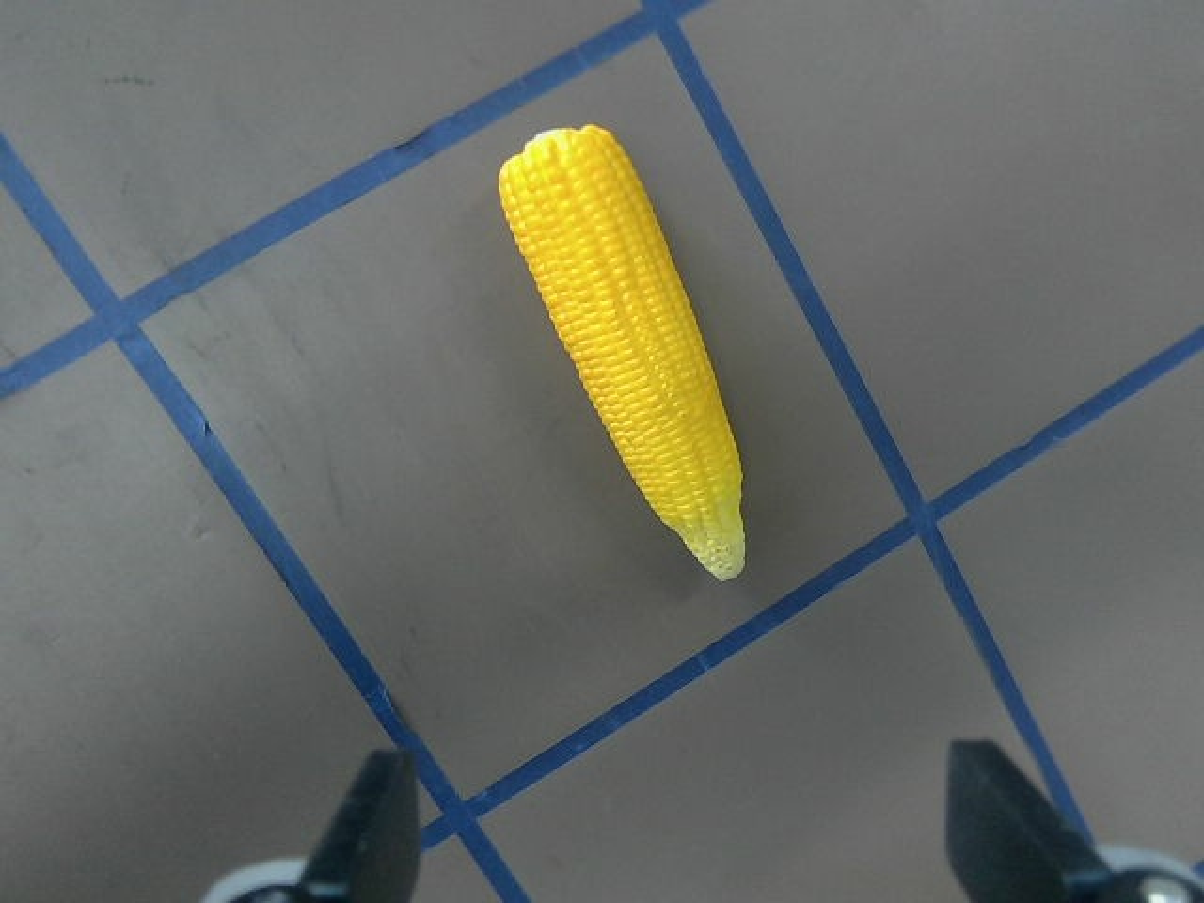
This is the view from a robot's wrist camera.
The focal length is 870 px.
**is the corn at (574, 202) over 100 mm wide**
no

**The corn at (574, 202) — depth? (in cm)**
30.4

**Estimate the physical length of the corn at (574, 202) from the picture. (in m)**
0.180

